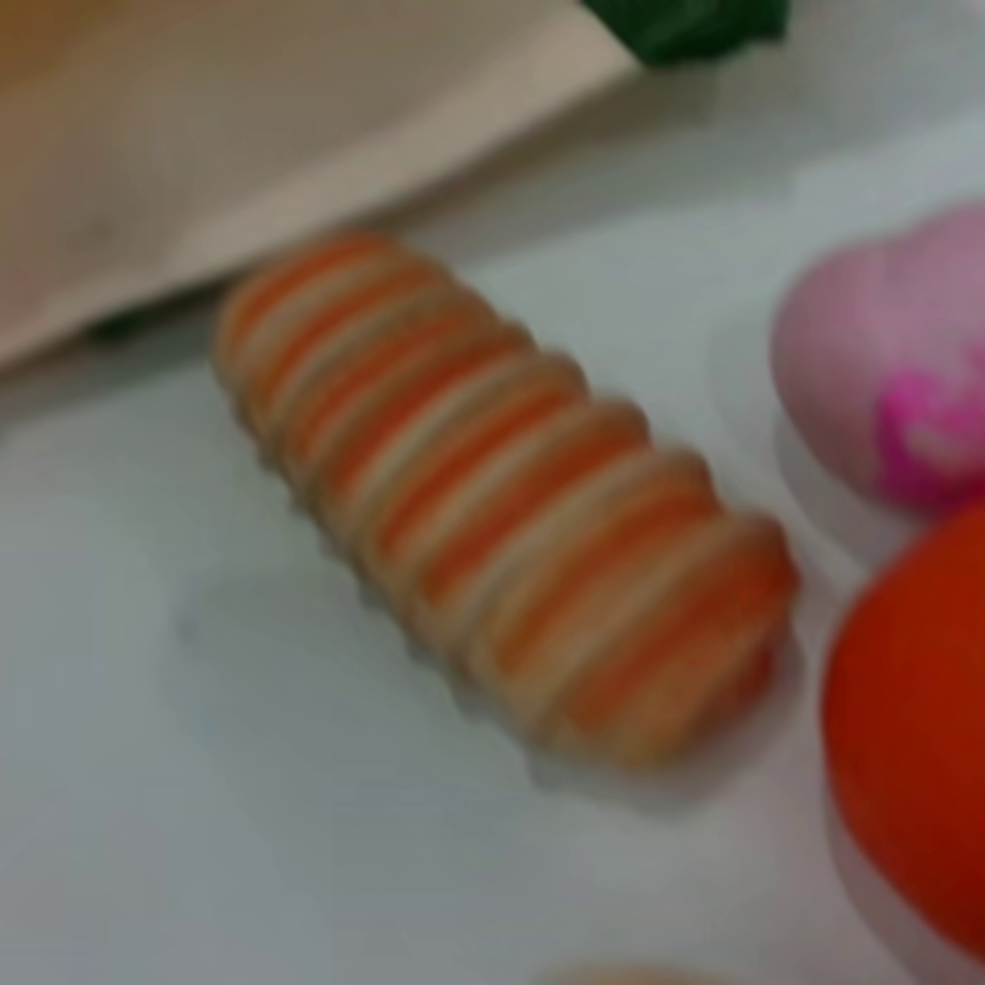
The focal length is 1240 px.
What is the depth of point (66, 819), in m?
0.252
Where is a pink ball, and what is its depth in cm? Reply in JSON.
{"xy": [887, 388], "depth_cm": 22.9}
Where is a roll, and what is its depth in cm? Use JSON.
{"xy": [497, 555], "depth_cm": 23.0}
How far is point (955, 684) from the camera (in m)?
0.183
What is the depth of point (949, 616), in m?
0.188
